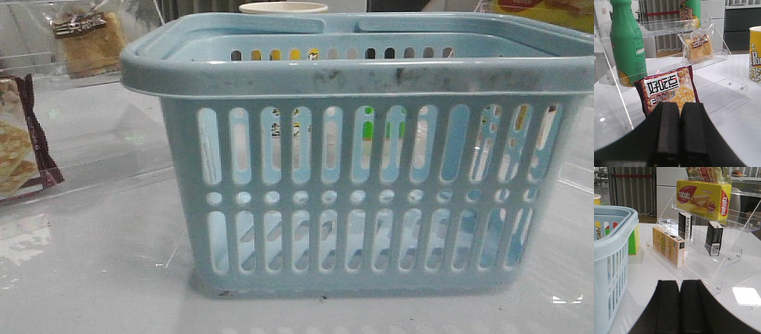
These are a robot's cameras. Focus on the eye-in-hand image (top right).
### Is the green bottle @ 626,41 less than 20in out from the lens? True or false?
True

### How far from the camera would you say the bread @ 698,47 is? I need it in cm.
46.1cm

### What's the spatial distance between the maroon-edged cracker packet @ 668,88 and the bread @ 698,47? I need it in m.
0.162m

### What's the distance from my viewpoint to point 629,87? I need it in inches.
14.9in

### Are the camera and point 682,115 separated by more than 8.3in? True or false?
False

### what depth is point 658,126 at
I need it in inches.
3.4in

